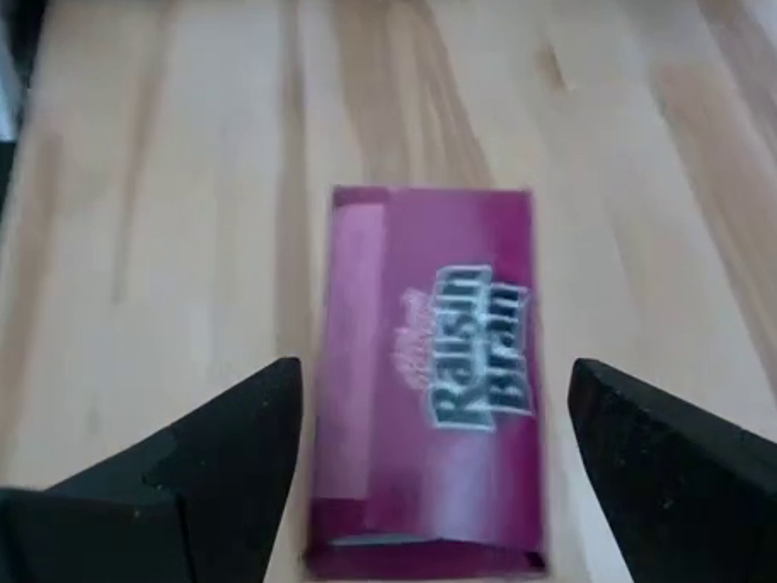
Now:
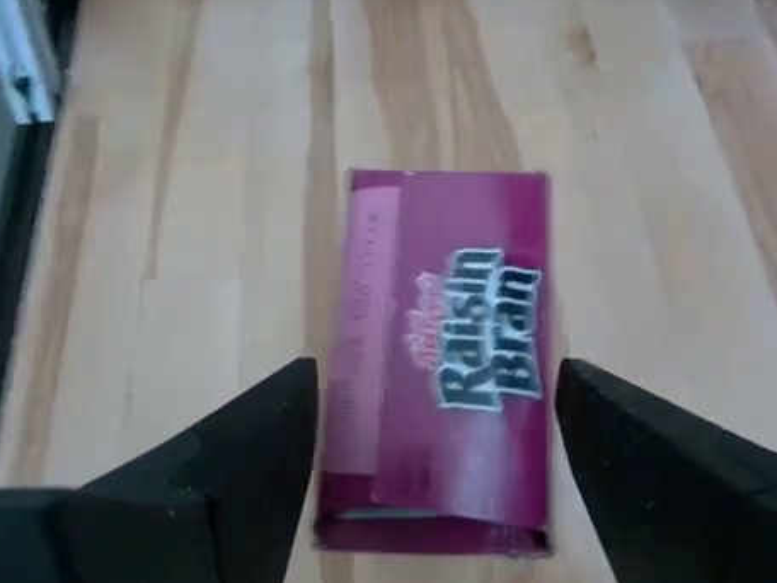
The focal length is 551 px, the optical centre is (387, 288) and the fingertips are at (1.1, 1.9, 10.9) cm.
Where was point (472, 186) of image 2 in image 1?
[457, 203]
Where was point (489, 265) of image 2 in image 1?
[477, 282]
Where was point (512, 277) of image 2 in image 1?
[499, 294]
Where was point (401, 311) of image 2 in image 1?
[389, 329]
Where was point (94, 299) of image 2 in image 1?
[58, 320]
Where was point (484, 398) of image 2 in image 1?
[477, 417]
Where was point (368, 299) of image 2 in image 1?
[355, 317]
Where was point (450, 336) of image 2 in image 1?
[440, 355]
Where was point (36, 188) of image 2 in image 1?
out of view
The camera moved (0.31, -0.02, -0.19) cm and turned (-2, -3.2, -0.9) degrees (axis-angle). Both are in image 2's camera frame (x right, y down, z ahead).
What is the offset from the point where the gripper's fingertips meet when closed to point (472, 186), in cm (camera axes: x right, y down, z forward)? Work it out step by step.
Match in image 1: (457, 203)
Lens distortion: small
With the camera's turn undone = (457, 203) rotated by (2, 3.2, 0.9) degrees = (491, 184)
Shift in x = 491 − 472 = 19 px
Pixels from centre = 491 − 387 = 104 px
Depth = (focal length × move right − pixels from centre × move ahead) ÷ shift = (551 × 0.31 − 104 × (-0.19)) ÷ 19 = (170.81 − (-19.76)) ÷ 19 = 190.57 ÷ 19 = 10.0 cm
Right of the camera = (x − centre x) × depth ÷ focal length = (472 − 387) × 10.0 ÷ 551 = 1.5 cm
Down from the camera = (y − centre y) × depth ÷ focal length = (186 − 288) × 10.0 ÷ 551 = -1.9 cm
Offset = (right, down, depth) − fingertips = (1.5, -1.9, 10.0) − (1.1, 1.9, 10.9) = (0.4, -3.8, -0.9) cm
Between the fingers? no
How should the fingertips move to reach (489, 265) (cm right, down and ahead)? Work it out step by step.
Match in image 1: (477, 282)
Lens distortion: small
With the camera's turn undone = (477, 282) rotated by (2, 3.2, 0.9) degrees = (509, 264)
Shift in x = 509 − 489 = 20 px
Pixels from centre = 509 − 387 = 122 px
Depth = (focal length × move right − pixels from centre × move ahead) ÷ shift = (551 × 0.31 − 122 × (-0.19)) ÷ 20 = (170.81 − (-23.18)) ÷ 20 = 193.99 ÷ 20 = 9.7 cm
Right of the camera = (x − centre x) × depth ÷ focal length = (489 − 387) × 9.7 ÷ 551 = 1.8 cm
Down from the camera = (y − centre y) × depth ÷ focal length = (265 − 288) × 9.7 ÷ 551 = -0.4 cm
Offset = (right, down, depth) − fingertips = (1.8, -0.4, 9.7) − (1.1, 1.9, 10.9) = (0.7, -2.3, -1.2) cm
Between the fingers? no
